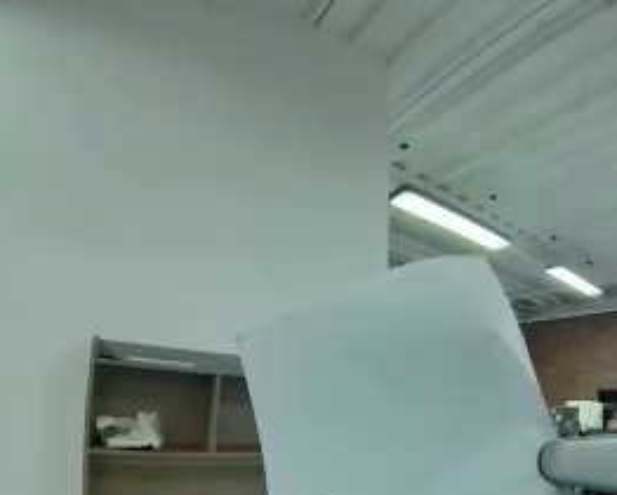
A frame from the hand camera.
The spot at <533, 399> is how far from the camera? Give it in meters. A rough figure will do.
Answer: 0.18 meters
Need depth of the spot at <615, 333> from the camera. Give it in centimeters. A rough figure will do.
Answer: 390 centimeters
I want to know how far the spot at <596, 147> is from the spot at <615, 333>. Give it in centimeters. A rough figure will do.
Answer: 348 centimeters
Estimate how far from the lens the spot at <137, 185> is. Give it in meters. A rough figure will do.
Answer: 1.06 meters
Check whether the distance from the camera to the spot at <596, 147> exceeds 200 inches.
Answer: no
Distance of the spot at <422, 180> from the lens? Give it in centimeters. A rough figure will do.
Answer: 280 centimeters
